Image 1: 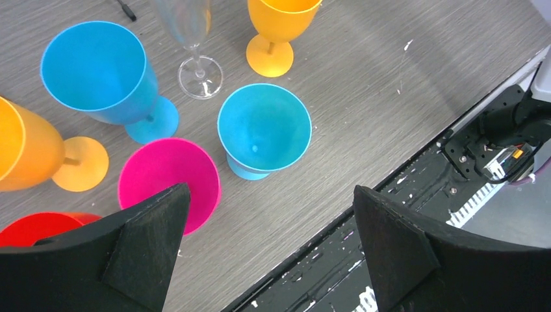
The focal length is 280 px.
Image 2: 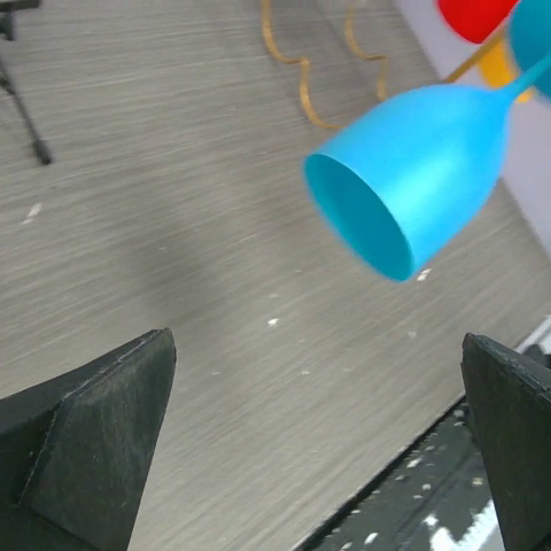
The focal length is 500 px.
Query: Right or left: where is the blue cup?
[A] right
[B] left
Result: A
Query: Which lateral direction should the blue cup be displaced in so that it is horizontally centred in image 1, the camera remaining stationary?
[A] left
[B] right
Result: B
